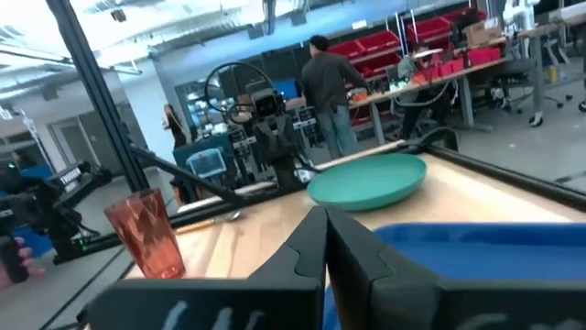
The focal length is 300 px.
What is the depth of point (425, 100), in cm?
364.1
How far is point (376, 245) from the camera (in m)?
0.072
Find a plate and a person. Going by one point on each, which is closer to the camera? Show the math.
Plate: at (368, 180), depth ~ 70.0 cm
Person: at (330, 87), depth ~ 294.9 cm
Depths: 70.0 < 294.9
Answer: plate
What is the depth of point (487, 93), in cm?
415.0
